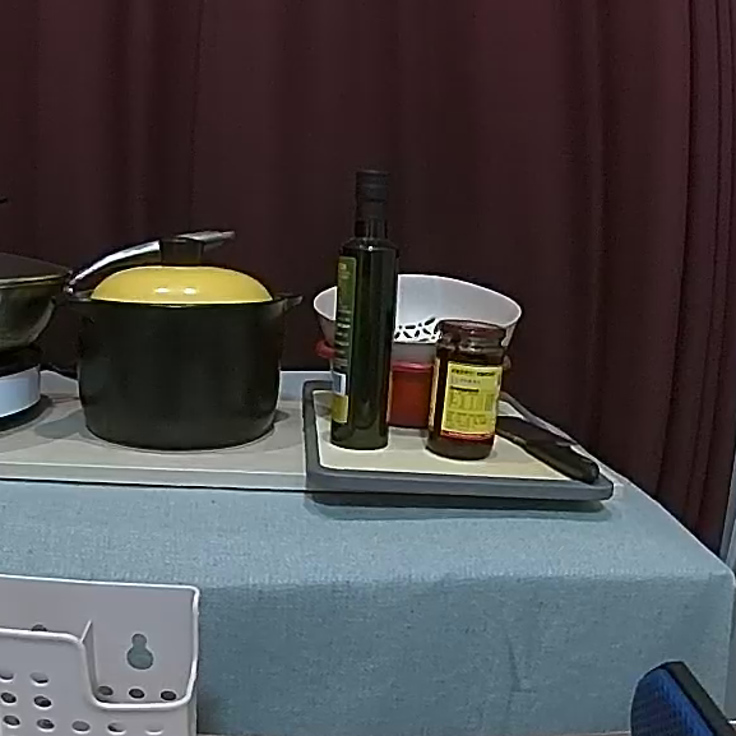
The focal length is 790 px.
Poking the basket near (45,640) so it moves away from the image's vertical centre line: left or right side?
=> right
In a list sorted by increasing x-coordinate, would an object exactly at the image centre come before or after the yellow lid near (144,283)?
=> after
